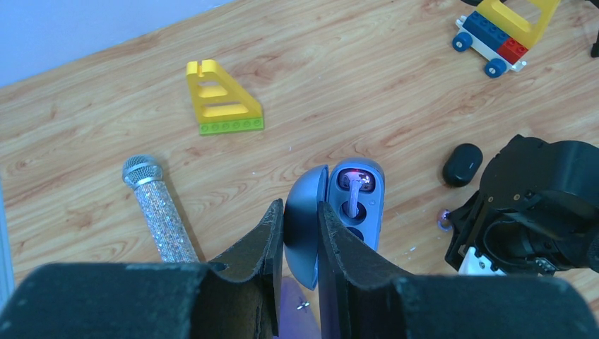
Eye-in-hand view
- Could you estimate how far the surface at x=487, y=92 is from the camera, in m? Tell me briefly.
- Roughly 0.460 m from the viewpoint.
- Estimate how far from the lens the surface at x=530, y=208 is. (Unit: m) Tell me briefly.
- Depth: 0.199 m.
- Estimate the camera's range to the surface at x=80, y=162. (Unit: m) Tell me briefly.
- It's 0.461 m away.
